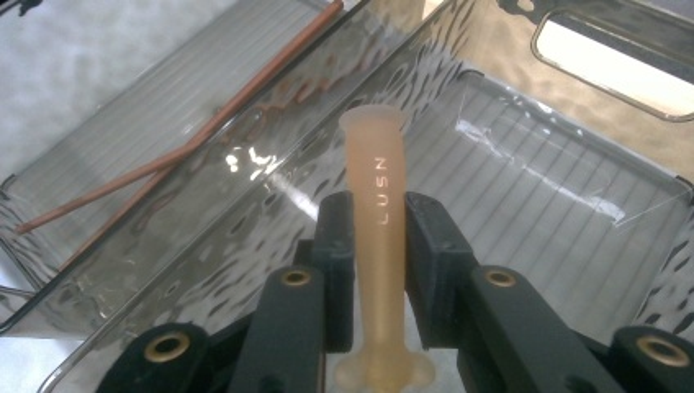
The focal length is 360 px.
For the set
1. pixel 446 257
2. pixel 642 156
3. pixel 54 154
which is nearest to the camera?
pixel 446 257

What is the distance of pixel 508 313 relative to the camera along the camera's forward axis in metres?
0.058

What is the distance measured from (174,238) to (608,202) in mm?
220

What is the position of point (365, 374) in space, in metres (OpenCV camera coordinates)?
(0.004, 0.039, 0.078)

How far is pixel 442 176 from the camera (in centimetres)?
20.6

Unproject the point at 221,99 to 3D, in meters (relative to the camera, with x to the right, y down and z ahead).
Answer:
(-0.085, -0.067, 0.242)

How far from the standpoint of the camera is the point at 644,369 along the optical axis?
50mm

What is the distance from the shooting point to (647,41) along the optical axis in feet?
0.533

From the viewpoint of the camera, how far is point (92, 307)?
0.132m

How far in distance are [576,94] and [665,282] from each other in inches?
4.22

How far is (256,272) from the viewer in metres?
0.172

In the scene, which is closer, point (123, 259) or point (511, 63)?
point (123, 259)

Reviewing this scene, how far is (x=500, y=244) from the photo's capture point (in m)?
0.187

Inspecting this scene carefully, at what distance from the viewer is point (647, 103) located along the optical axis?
18.0 cm

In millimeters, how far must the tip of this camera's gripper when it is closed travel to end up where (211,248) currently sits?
60

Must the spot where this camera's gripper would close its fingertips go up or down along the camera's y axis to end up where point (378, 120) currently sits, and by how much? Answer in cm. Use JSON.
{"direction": "up", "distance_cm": 2.6}

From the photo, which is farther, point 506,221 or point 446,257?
point 506,221

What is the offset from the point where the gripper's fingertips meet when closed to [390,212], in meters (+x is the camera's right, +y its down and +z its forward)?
(0.002, -0.003, -0.028)

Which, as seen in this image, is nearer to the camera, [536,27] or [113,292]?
[113,292]

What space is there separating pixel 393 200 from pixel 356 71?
11.7cm

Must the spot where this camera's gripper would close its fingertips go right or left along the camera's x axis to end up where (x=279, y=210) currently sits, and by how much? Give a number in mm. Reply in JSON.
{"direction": "left", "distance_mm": 38}

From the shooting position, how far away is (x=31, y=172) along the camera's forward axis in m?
0.228

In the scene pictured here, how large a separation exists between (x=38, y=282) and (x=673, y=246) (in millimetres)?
312

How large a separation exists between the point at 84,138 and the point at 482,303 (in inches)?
10.67

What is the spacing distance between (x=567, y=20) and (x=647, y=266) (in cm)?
13.1

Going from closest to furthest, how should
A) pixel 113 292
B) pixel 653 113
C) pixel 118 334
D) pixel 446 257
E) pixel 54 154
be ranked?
pixel 446 257 < pixel 118 334 < pixel 113 292 < pixel 653 113 < pixel 54 154

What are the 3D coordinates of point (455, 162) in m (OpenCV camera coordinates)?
(0.064, -0.020, 0.209)
